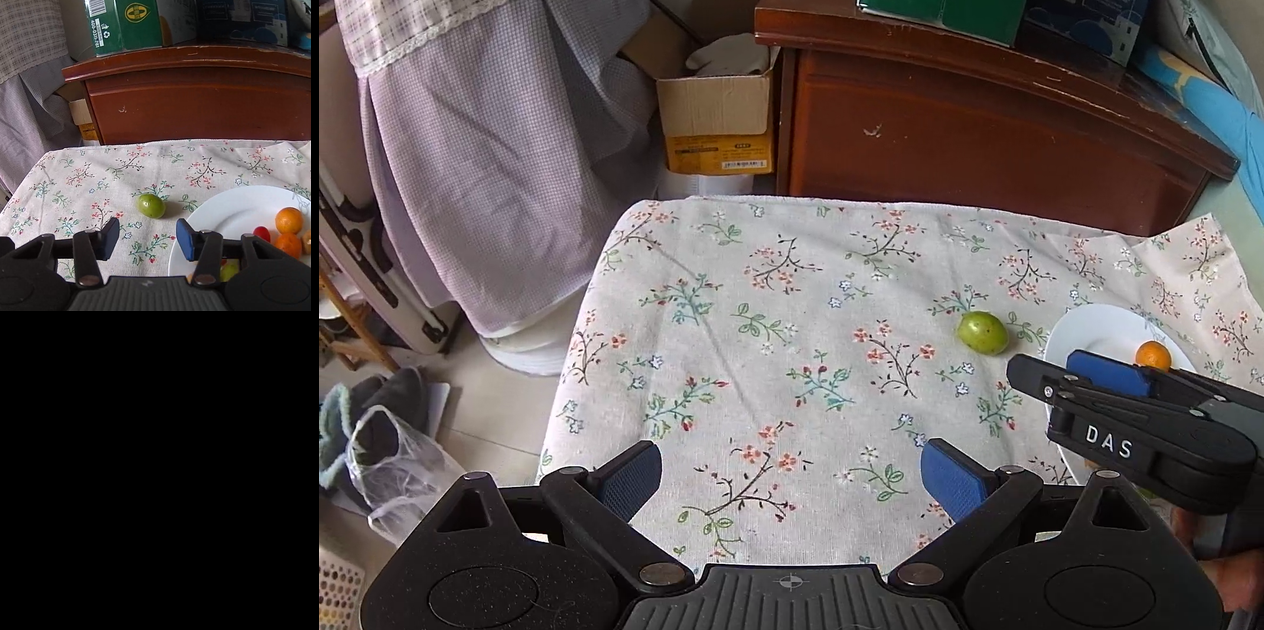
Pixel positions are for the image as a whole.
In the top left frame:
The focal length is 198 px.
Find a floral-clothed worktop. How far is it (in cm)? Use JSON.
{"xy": [86, 181], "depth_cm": 31.0}
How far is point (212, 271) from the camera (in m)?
0.062
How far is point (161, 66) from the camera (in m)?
0.243
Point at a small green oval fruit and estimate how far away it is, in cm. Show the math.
Location: (151, 205)
Edge pixels: (135, 199), (164, 211)
Size in the image = √((164 - 135)² + (211 - 199)²) = 31 px
True size ≈ 3.8 cm
Distance = focal length · true size / size in the image = 198 · 3.8 / 31 = 24.3 cm
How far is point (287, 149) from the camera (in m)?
0.259
